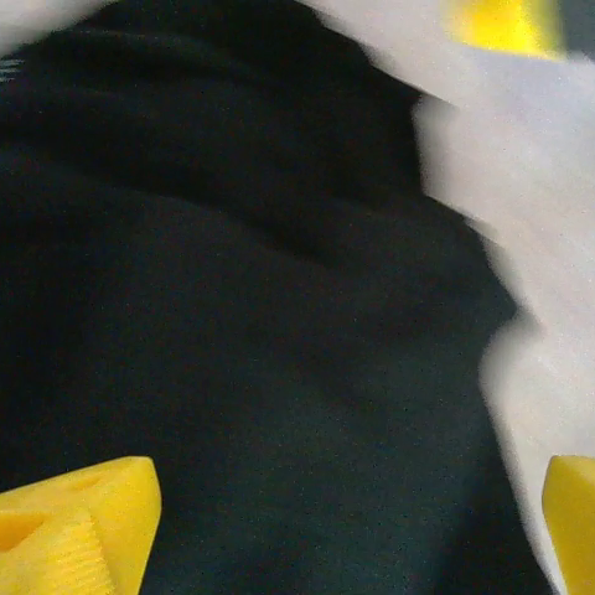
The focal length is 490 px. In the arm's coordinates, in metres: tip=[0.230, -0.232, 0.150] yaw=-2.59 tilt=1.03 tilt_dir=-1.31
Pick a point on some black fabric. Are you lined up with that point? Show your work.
Black fabric: pixel (189, 136)
Spot straight below the gripper: (209, 530)
Gap right in the picture ≈ -0.042 m
Gap up in the picture ≈ 0.144 m
Picture right, in the arm's axes = (cos(yaw), sin(yaw)) = (cos(-2.59), sin(-2.59)) = (-0.852, -0.524)
Picture up, in the arm's axes = (-sin(yaw), cos(yaw)) = (0.524, -0.852)
Move = gap right × picture right + gap up × picture up = -0.042 × (-0.852, -0.524) + 0.144 × (0.524, -0.852) = (0.111, -0.101) m
Target = tip + move = (0.230, -0.232) + (0.111, -0.101) = (0.341, -0.333) m
Distance to move = √(0.111² + (-0.101)²) = 0.150 m
Lined up (within 0.02 m)? 0.150 ≥ 0.02, so no
